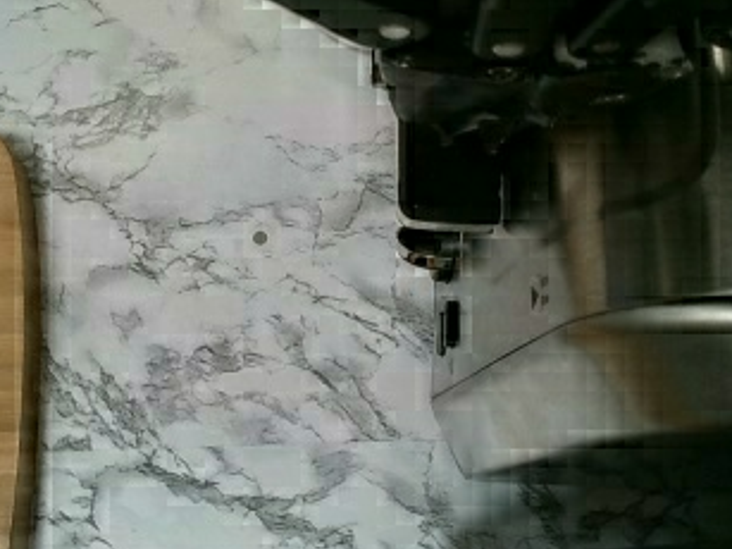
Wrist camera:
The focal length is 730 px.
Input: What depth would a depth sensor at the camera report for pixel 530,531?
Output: roughly 29.0 centimetres
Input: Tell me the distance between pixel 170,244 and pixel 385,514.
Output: roughly 14.1 centimetres
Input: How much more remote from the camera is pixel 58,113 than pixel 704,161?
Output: roughly 18.4 centimetres
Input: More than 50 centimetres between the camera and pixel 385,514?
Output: nope
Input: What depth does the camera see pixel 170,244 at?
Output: roughly 31.0 centimetres
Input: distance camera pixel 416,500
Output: roughly 29.0 centimetres
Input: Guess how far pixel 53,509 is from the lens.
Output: roughly 27.5 centimetres
